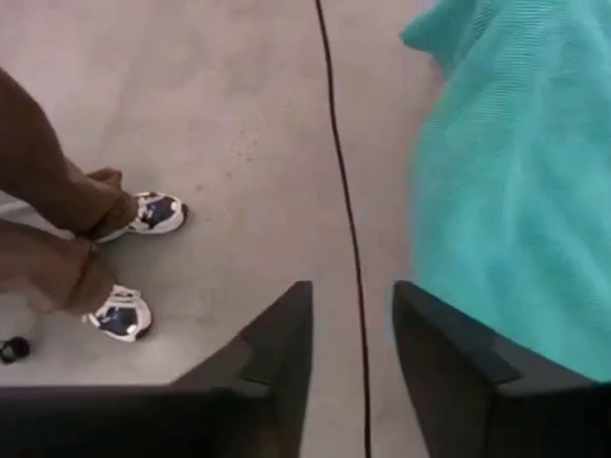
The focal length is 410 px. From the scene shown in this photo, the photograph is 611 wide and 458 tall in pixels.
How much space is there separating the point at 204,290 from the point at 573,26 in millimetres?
844

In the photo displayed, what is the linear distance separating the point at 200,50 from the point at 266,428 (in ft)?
4.43

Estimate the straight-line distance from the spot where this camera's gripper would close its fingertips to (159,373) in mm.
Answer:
889

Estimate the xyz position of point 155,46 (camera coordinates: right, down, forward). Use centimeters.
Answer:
(-46.0, -56.3, 128.2)

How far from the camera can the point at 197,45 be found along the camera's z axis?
124.8cm

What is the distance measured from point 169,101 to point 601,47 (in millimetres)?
1153

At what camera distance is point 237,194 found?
3.310 ft

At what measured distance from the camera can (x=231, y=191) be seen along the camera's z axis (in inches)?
39.94

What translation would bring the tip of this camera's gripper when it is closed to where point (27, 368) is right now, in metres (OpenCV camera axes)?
(-0.655, 0.302, 0.854)

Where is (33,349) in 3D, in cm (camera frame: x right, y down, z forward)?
(-63.4, 28.1, 97.5)

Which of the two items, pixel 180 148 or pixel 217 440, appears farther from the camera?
pixel 180 148

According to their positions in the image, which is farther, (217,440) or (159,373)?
(159,373)

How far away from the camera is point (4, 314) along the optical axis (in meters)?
1.03

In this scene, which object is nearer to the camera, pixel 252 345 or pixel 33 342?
pixel 252 345

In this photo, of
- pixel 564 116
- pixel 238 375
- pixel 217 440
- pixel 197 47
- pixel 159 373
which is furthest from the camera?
pixel 197 47

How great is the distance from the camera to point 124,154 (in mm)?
1145

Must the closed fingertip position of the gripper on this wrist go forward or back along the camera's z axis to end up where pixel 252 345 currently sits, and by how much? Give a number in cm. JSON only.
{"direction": "back", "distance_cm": 4.0}

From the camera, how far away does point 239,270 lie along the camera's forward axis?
0.93 m

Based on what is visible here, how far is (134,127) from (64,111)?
0.870ft

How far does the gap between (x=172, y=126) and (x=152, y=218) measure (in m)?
0.30

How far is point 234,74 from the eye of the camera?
117.2 centimetres

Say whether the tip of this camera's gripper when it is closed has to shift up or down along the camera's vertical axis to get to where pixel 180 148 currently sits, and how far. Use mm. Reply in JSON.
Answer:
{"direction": "up", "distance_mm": 234}

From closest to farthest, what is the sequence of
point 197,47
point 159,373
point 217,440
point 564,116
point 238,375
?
1. point 217,440
2. point 238,375
3. point 564,116
4. point 159,373
5. point 197,47

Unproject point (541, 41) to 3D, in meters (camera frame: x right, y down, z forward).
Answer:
(0.124, -0.099, 0.211)

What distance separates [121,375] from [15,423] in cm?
99.2

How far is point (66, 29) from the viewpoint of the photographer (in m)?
1.39

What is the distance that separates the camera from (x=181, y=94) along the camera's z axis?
3.895ft
